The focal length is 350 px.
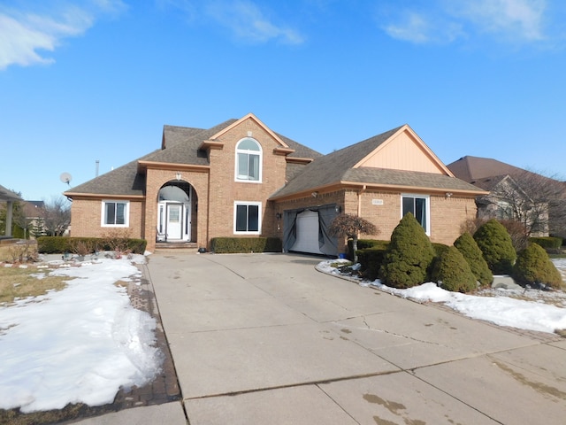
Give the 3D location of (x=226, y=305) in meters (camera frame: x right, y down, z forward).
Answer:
(-1.14, 1.87, 7.15)

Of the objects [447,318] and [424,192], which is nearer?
[447,318]

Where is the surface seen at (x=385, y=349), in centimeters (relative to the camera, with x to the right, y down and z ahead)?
(143, 192, 495)

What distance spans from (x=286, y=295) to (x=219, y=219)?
12115 mm

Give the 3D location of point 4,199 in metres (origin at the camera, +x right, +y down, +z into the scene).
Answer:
(-18.78, -0.87, 23.80)

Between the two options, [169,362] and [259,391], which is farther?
[169,362]

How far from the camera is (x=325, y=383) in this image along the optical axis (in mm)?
3814

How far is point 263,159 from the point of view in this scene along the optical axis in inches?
819

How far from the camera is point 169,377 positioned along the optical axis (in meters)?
3.84

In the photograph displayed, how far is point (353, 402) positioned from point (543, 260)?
26.8 feet

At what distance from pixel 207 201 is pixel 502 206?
734 inches

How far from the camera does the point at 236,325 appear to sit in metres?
5.81

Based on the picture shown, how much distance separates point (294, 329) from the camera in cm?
568

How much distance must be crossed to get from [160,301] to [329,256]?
10079mm

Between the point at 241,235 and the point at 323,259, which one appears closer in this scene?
the point at 323,259

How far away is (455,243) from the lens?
9.72 meters

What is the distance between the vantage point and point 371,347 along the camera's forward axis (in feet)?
16.4

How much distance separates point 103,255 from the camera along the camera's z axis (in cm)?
1462

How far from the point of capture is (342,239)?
14938 mm

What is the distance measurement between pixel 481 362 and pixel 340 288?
4660 millimetres

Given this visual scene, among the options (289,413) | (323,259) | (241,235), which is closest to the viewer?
(289,413)

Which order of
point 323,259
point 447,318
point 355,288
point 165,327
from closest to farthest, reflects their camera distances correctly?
1. point 165,327
2. point 447,318
3. point 355,288
4. point 323,259

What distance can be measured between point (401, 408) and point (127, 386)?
2727 mm
